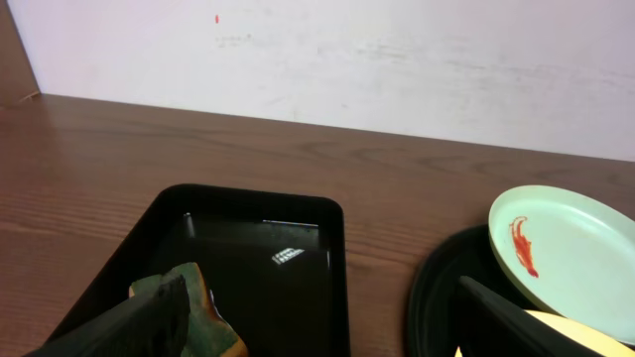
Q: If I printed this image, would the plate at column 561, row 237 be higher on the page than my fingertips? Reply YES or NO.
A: YES.
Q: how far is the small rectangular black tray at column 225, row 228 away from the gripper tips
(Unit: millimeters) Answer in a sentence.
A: The fingertips are 269 millimetres from the small rectangular black tray at column 225, row 228.
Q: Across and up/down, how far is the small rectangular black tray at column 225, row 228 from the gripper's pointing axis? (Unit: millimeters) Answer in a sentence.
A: The alignment correction needed for the small rectangular black tray at column 225, row 228 in gripper coordinates is 101 millimetres left and 127 millimetres down.
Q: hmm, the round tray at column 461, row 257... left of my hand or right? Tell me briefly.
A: The round tray at column 461, row 257? right.
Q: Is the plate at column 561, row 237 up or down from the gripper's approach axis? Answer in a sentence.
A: For pointing at the plate at column 561, row 237, the required vertical shift in the end effector's frame is down.
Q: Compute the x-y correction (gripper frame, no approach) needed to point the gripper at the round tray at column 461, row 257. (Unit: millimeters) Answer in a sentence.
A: To line the gripper up with the round tray at column 461, row 257 in its own frame, it should move 148 millimetres right and 149 millimetres down.
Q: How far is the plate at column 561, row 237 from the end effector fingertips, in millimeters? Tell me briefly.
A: Estimated at 375 millimetres.
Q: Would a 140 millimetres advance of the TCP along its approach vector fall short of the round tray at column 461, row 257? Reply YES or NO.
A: YES.
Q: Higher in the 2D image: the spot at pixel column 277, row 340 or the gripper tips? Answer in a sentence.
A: In the 2D image, the gripper tips appear higher than the spot at pixel column 277, row 340.
